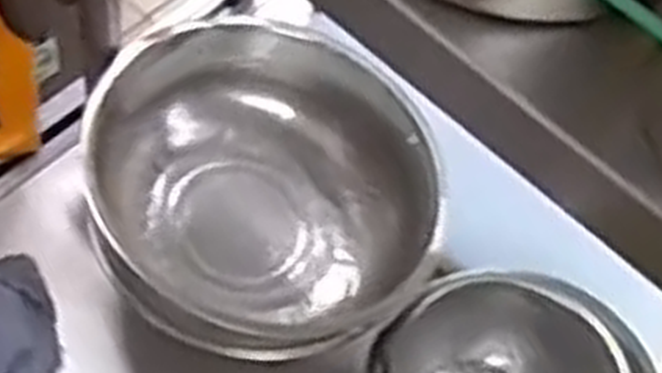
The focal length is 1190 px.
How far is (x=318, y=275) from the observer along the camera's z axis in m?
0.759

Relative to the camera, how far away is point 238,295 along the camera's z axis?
2.445 feet

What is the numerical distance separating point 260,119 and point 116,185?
121 millimetres

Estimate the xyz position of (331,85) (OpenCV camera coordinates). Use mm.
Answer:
(0, -67, 790)

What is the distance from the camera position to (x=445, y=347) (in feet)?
2.505

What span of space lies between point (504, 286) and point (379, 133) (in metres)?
0.127

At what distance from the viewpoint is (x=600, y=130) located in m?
0.435

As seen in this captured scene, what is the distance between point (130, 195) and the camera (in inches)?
29.23

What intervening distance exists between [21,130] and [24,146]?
0.060 ft

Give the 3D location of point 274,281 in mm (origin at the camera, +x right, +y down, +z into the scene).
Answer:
(-36, 60, 756)

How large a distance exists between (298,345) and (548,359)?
6.28 inches

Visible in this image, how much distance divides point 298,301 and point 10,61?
0.822ft

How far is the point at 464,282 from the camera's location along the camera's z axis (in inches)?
29.04

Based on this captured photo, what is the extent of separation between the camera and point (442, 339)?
2.477ft

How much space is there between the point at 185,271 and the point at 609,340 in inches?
10.22

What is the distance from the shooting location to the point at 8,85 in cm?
80.0

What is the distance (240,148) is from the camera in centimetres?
79.8

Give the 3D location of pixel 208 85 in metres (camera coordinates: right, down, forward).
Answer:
(-0.081, -0.067, 0.787)
